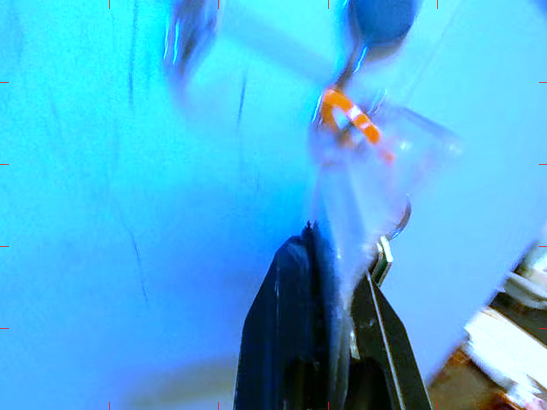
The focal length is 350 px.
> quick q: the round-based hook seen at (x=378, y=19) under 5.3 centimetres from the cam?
No.
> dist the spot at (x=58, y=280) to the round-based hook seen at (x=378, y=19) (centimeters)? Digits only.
10.6
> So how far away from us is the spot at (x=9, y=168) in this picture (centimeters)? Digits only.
7.4
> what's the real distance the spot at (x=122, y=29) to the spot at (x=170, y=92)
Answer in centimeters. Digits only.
1.5
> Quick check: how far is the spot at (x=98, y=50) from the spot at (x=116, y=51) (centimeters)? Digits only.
0.3
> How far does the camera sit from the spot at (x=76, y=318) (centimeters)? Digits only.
9.6
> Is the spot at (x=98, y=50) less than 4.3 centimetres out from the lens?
No.
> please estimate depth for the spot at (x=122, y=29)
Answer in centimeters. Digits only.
7.2
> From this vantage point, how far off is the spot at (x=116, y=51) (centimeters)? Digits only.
7.3
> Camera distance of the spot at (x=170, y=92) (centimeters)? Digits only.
8.0
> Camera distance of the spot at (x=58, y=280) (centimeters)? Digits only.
8.9
